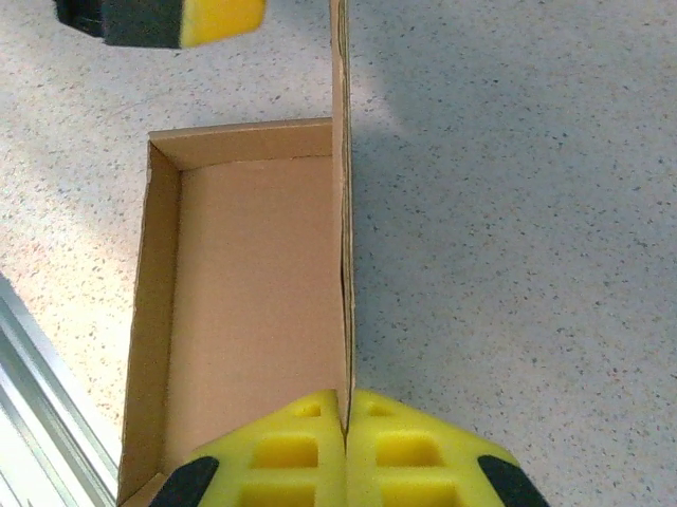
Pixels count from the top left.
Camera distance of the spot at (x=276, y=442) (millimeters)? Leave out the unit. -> 73
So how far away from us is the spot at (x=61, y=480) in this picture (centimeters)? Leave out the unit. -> 33.1
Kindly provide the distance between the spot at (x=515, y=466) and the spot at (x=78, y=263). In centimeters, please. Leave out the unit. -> 40.7
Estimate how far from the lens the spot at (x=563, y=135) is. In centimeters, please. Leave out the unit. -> 35.1
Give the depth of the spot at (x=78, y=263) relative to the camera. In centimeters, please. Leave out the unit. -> 37.1
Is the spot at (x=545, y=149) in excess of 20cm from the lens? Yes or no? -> yes
